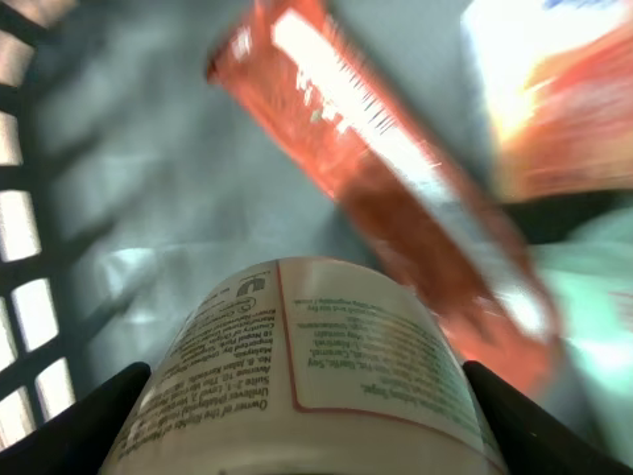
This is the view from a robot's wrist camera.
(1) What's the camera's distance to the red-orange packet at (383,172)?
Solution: 6.1 inches
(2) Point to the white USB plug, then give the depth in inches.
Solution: No white USB plug in this image
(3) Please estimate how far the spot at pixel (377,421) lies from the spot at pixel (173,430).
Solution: 1.2 inches
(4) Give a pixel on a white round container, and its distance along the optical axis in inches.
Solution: (318,350), 2.8 inches
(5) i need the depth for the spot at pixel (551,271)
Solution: 6.5 inches
